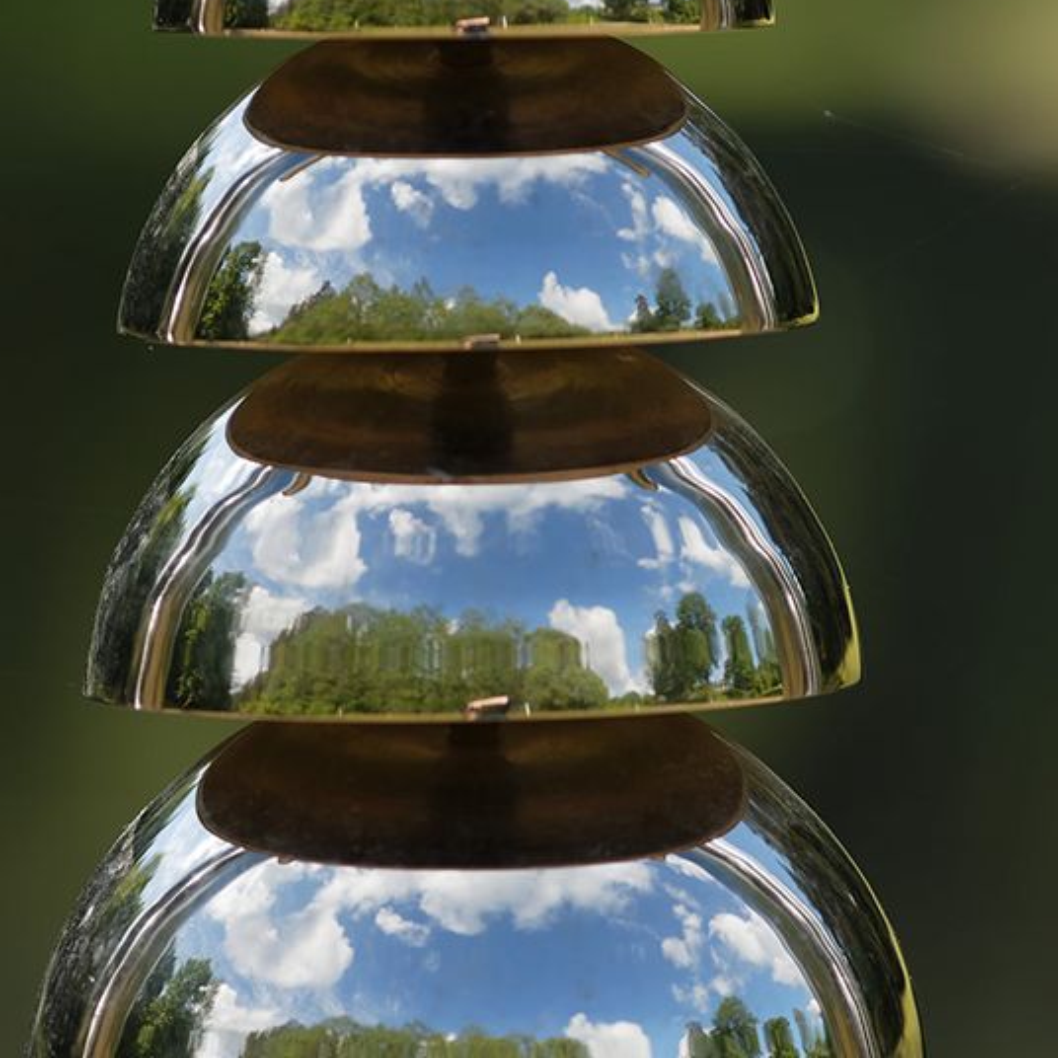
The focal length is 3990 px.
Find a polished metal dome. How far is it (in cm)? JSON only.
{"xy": [472, 551], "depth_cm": 50.5}
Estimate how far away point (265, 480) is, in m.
0.524
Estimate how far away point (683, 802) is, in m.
0.537
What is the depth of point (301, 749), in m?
0.544
